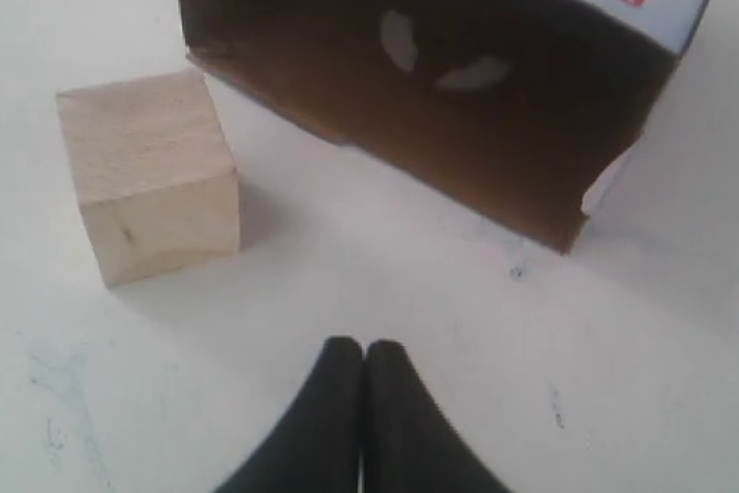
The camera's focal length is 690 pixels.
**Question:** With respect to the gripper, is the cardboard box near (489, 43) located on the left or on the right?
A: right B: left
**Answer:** A

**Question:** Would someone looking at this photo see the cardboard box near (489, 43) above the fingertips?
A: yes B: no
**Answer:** A

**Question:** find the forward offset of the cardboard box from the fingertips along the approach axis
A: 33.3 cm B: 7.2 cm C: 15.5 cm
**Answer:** A

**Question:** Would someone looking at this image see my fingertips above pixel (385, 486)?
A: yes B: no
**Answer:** A

